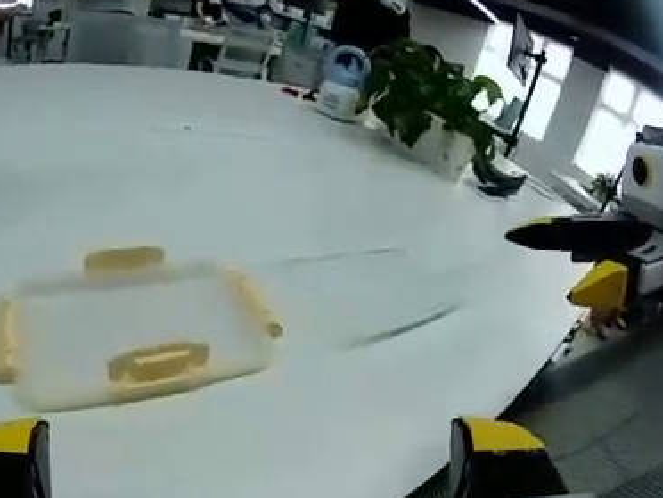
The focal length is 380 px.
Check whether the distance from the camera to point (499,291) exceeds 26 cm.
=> Yes.
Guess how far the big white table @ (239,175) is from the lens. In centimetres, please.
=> Roughly 48.7 cm.
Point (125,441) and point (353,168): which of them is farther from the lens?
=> Point (353,168).
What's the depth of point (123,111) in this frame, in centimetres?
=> Roughly 57.3 cm.
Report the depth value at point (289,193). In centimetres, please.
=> Roughly 49.3 cm.
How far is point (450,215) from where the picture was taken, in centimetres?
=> Roughly 65.8 cm.
